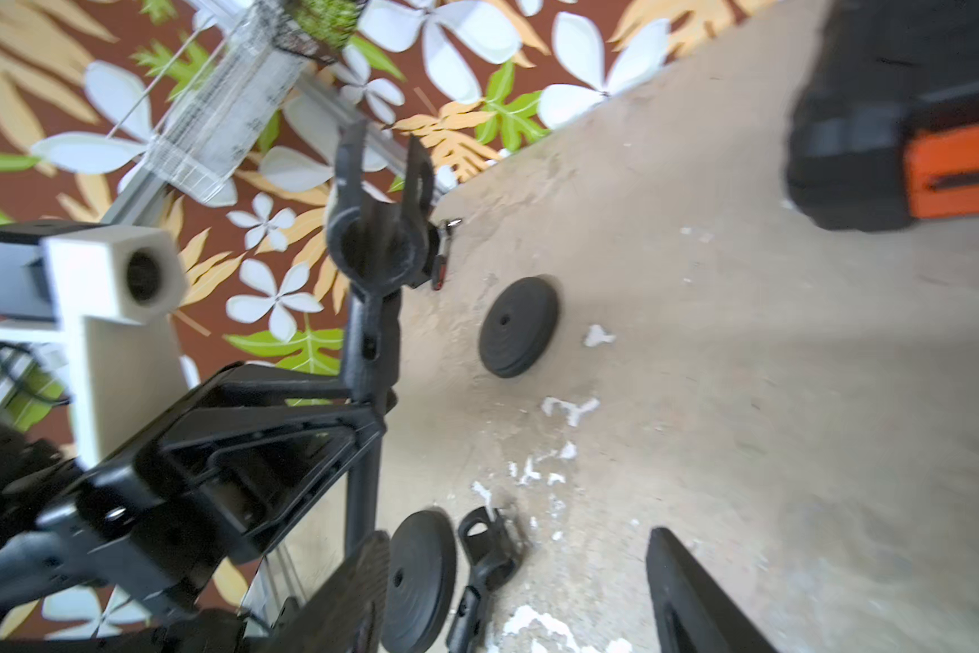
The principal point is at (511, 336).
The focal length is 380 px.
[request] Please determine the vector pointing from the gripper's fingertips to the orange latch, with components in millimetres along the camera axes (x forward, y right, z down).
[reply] (65, 189, -120)
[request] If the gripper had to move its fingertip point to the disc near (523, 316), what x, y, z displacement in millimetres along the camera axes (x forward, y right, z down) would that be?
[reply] (301, 8, -70)
